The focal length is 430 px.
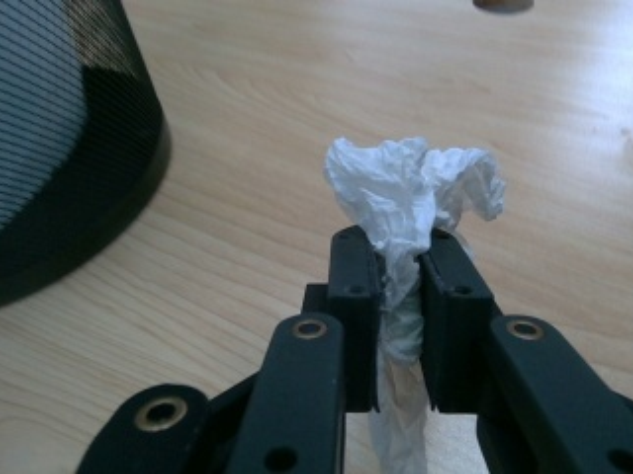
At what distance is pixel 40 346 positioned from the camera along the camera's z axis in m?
0.186

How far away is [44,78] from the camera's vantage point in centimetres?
21.1

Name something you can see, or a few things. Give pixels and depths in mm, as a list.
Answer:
- crumpled white paper wad (412, 194): 98 mm

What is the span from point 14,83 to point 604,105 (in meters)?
0.304

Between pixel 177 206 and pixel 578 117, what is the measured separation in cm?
22.9

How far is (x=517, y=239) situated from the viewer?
187 millimetres

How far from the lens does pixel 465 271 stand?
0.266 ft

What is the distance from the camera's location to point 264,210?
0.219 metres

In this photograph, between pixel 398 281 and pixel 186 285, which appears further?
pixel 186 285

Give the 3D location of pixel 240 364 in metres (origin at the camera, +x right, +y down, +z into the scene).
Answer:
(-0.029, 0.049, 0.169)

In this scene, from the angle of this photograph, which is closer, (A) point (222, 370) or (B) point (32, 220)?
(A) point (222, 370)

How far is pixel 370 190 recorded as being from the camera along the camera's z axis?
4.00 inches

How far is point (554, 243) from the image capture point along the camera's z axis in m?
0.184

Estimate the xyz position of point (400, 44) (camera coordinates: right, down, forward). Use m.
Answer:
(0.062, -0.140, 0.308)

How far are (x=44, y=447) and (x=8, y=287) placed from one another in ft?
0.252

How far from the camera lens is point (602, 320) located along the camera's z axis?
0.159 metres

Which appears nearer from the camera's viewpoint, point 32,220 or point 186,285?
point 186,285

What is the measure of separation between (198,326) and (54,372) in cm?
5.7
